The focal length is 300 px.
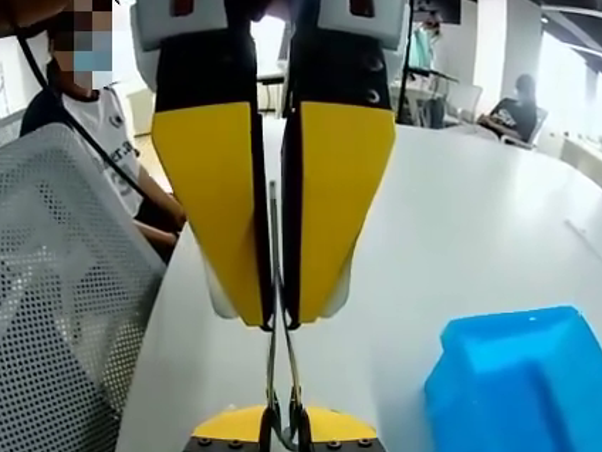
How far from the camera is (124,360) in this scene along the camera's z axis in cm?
17.0

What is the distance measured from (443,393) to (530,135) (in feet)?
7.739

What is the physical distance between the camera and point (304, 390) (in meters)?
0.151

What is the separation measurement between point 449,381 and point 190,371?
14.6cm

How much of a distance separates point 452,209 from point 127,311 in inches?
14.29

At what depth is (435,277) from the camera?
0.236 m

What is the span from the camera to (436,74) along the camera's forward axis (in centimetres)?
160.7

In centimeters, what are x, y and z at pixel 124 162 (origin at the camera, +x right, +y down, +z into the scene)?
(-49.3, -19.7, 73.6)

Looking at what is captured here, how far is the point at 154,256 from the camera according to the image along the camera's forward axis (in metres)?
0.238

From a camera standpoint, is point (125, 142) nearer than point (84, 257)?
No

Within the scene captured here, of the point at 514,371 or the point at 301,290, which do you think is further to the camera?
the point at 514,371

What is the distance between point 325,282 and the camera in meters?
0.060

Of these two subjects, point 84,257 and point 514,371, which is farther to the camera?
point 84,257

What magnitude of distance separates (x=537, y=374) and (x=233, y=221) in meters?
0.224

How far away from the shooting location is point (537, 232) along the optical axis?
316 millimetres

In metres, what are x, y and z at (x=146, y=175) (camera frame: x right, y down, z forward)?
(-0.460, -0.167, 0.819)

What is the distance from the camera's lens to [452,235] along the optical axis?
0.293m

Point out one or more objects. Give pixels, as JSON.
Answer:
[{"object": "tweezers", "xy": [271, 374]}]
